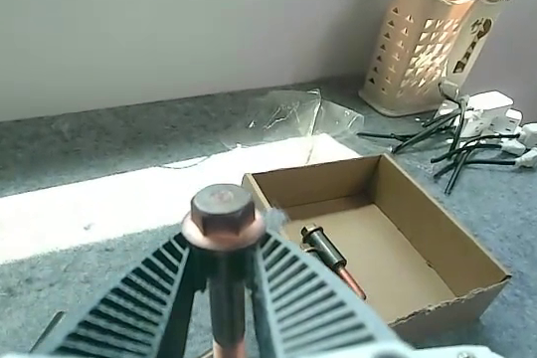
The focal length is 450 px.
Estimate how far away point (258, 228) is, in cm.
11.3
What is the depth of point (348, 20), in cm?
62.0
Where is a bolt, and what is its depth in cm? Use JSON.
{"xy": [223, 219], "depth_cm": 10.8}
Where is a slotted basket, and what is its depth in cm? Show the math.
Location: (435, 30)
Endpoints: (377, 40), (447, 62)
Size in the image = √((447 − 377)² + (62 − 40)²) = 73 px
Physical size ≈ 9.5 cm
Depth = focal length × physical size ÷ size in the image = 450 × 9.5 ÷ 73 = 58.6 cm
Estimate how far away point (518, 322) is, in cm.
35.2
